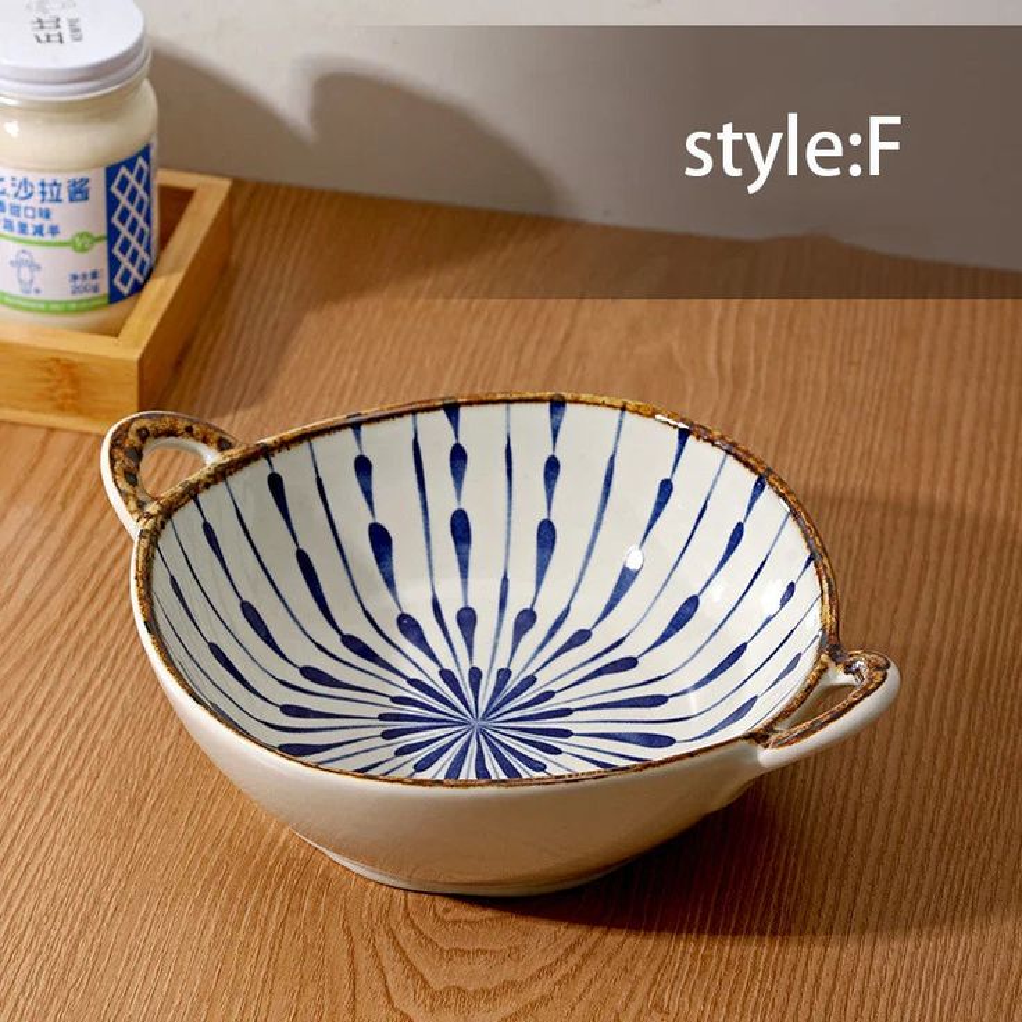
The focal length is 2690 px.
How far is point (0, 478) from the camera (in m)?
0.924
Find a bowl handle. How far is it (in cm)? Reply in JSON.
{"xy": [836, 718], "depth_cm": 71.5}
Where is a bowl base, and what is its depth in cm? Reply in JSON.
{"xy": [464, 888], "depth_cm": 75.8}
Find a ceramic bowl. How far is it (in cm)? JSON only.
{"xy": [490, 628], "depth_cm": 85.5}
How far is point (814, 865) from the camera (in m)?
0.785
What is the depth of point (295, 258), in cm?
105.8
